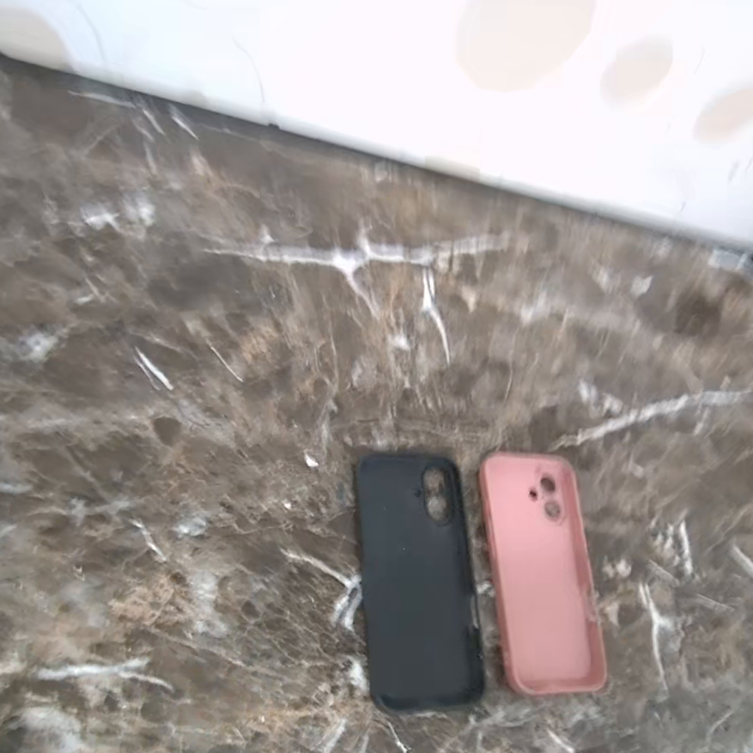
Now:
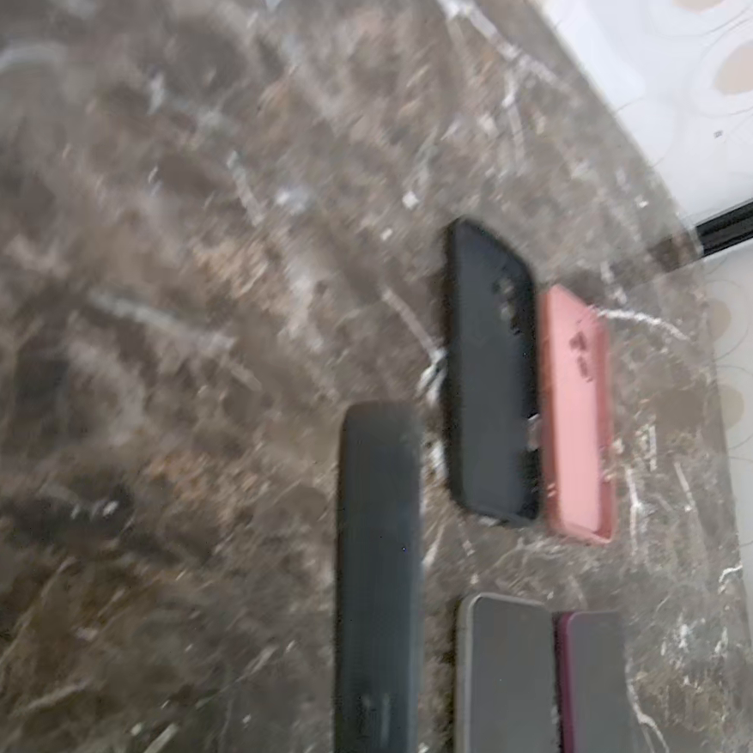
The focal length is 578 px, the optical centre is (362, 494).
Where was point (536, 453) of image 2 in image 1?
[478, 632]
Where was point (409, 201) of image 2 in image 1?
[312, 463]
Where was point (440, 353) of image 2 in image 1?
[354, 580]
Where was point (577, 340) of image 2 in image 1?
[540, 486]
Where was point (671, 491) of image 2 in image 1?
[727, 585]
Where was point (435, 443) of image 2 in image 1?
[353, 663]
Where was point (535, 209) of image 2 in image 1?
[472, 384]
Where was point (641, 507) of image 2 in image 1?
[670, 623]
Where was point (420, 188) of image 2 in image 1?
[322, 446]
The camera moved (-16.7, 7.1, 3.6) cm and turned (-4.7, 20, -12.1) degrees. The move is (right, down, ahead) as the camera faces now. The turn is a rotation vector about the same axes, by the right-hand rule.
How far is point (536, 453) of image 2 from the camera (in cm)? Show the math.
In image 1: (478, 632)
Lens distortion: small, but non-square pixels can throw off triangulation
Depth ≈ 33.5 cm
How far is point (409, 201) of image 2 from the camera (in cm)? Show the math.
In image 1: (312, 463)
Lens distortion: small, but non-square pixels can throw off triangulation
Depth ≈ 28.6 cm
